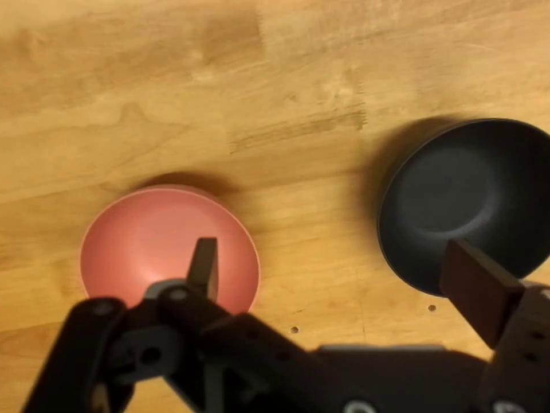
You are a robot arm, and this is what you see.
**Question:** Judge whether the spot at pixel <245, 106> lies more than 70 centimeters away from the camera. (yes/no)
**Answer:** no

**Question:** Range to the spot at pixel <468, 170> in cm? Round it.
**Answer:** approximately 43 centimeters

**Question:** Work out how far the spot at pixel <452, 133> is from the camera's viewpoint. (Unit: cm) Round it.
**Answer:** approximately 42 centimeters

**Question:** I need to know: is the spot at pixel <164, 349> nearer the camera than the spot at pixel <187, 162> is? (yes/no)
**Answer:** yes

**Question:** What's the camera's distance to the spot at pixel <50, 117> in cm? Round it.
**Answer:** approximately 39 centimeters

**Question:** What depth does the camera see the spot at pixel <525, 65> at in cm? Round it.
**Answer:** approximately 40 centimeters

